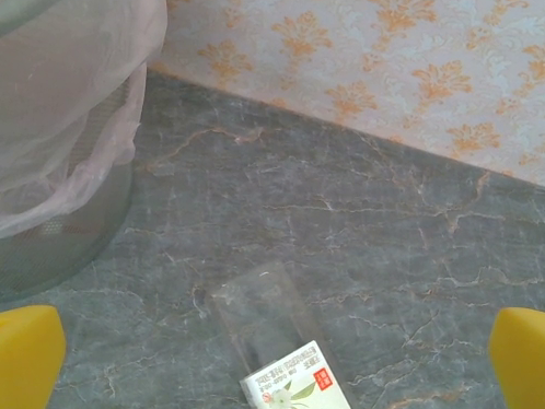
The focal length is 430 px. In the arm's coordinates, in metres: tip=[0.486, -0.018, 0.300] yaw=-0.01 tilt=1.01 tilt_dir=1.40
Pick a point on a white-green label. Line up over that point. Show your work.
White-green label: at (292, 392)
Spot straight below the gripper: (190, 395)
Offset right in the picture ~ 0.067 m
Offset up in the picture ~ 0.001 m
Picture right, in the arm's axes = (cos(yaw), sin(yaw)) = (cos(-0.01), sin(-0.01)) = (1.000, -0.010)
Picture up, in the arm's axes = (-sin(yaw), cos(yaw)) = (0.010, 1.000)
Move = offset right * picture right + offset up * picture up = 0.067 * (1.000, -0.010) + 0.001 * (0.010, 1.000) = (0.067, 0.000) m
New position = tip + move = (0.486, -0.018) + (0.067, 0.000) = (0.553, -0.018) m
Length of the move = sqrt(0.067**2 + 0.000**2) = 0.067 m
Lined up before the move (within 0.02 m)? 0.067 >= 0.02, so no
